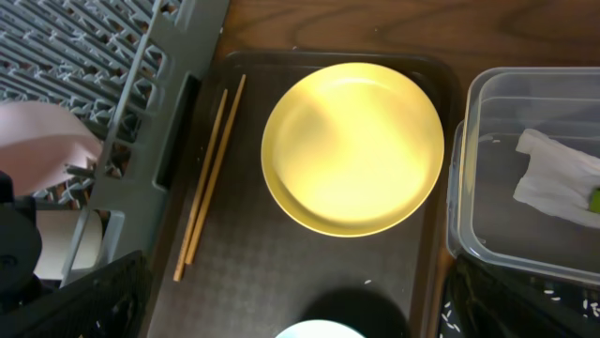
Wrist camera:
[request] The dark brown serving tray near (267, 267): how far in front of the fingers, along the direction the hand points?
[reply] About 17.9 cm.
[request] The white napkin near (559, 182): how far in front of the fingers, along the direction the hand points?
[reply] About 15.2 cm.
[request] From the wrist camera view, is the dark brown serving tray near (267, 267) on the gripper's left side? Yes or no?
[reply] Yes.
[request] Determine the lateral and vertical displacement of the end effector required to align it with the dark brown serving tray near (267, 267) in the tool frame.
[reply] 3.3 cm to the left / 16.0 cm down.
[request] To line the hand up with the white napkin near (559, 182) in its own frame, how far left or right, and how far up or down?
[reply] 21.7 cm to the right / 4.4 cm down.
